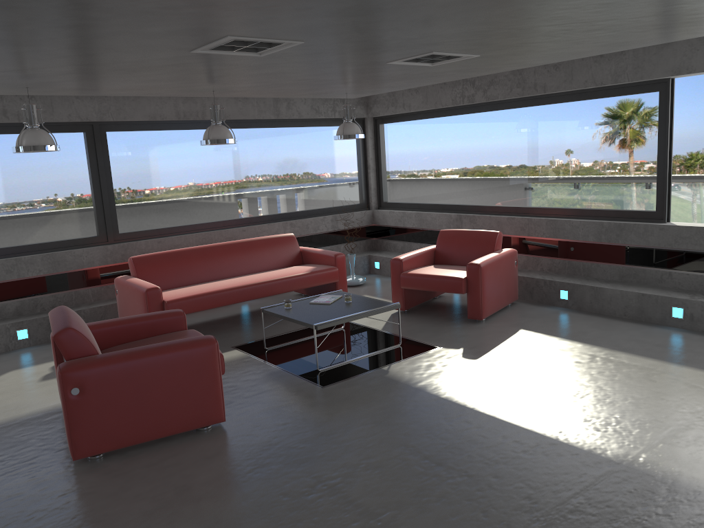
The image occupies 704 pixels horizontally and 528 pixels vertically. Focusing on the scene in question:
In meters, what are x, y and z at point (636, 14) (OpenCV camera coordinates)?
(1.78, -1.57, 3.82)

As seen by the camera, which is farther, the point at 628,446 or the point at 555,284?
the point at 555,284

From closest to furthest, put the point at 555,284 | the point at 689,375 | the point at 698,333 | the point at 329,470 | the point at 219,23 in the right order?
the point at 219,23 < the point at 329,470 < the point at 689,375 < the point at 698,333 < the point at 555,284

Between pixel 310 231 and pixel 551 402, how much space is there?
18.1 ft

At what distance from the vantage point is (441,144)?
8.92 metres

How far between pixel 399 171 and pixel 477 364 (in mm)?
4951

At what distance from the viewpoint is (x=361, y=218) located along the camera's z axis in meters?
9.95

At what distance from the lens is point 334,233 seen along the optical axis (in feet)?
31.6

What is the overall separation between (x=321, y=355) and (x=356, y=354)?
338mm

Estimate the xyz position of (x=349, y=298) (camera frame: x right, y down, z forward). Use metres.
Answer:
(-0.02, 0.34, 6.13)

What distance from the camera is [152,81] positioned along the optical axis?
5.51m

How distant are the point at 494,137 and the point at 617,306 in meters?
2.85

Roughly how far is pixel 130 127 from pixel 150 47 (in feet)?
13.0

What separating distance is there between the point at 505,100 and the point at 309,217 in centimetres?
336

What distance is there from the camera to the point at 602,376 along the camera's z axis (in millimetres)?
4925

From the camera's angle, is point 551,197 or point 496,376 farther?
point 551,197

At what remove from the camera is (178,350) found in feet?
13.7

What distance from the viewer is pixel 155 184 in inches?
313

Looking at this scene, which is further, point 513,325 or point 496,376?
point 513,325

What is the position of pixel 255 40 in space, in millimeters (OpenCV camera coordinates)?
(-627, -1447, 3955)

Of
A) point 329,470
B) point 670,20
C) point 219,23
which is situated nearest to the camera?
point 219,23

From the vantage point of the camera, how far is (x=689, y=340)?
5.65 m

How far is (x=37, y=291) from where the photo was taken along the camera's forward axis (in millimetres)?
7069
